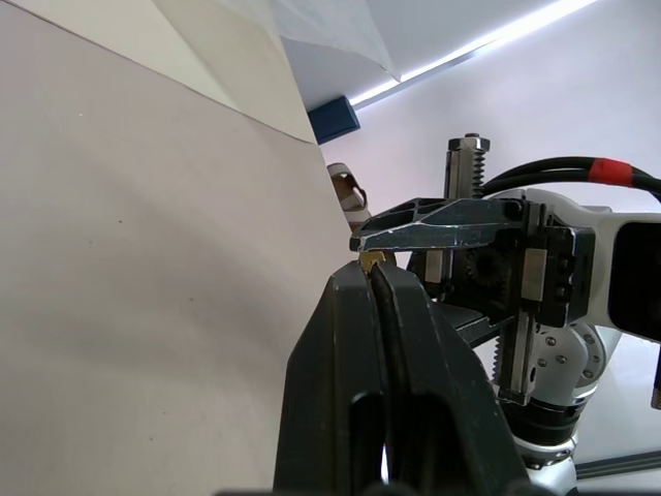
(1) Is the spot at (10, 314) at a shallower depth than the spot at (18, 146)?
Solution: Yes.
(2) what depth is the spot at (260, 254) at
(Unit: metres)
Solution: Approx. 0.37 meters.
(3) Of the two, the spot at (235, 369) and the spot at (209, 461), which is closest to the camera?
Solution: The spot at (209, 461).
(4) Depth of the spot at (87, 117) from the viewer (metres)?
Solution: Approx. 0.23 meters.
